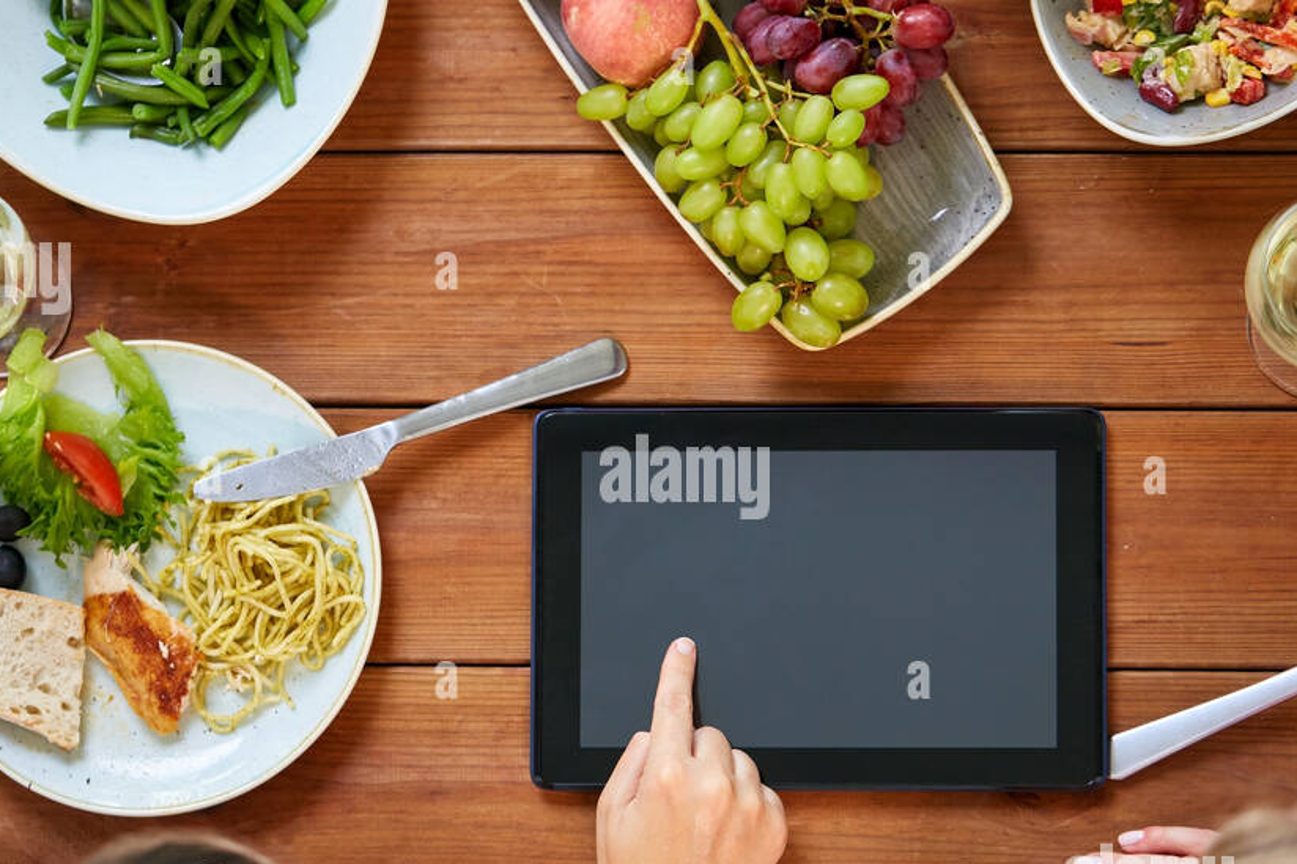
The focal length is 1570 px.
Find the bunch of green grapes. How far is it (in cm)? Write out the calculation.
Pixel: (764, 181)
Endpoints: (672, 63), (866, 309)
Apparent size = sqrt((866 - 672)^2 + (309 - 63)^2) = 313 px
True size: about 13.4 cm
Depth = focal length * true size / apparent size = 1570 * 13.4 / 313 = 67.2 cm
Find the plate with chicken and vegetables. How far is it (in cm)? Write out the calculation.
Pixel: (145, 581)
Endpoints: (96, 336), (191, 811)
Apparent size = sqrt((191 - 96)^2 + (811 - 336)^2) = 484 px
True size: about 21.8 cm
Depth = focal length * true size / apparent size = 1570 * 21.8 / 484 = 70.7 cm
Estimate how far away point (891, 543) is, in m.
0.718
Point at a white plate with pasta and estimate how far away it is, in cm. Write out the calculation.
Pixel: (109, 718)
Endpoints: (120, 812), (240, 358)
Apparent size = sqrt((240 - 120)^2 + (812 - 358)^2) = 470 px
True size: about 21.2 cm
Depth = focal length * true size / apparent size = 1570 * 21.2 / 470 = 70.8 cm
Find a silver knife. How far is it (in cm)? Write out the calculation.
Pixel: (406, 427)
Endpoints: (199, 498), (624, 354)
Apparent size = sqrt((624 - 199)^2 + (498 - 354)^2) = 449 px
True size: about 20.1 cm
Depth = focal length * true size / apparent size = 1570 * 20.1 / 449 = 70.3 cm
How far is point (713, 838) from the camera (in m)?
0.693
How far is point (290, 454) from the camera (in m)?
0.695
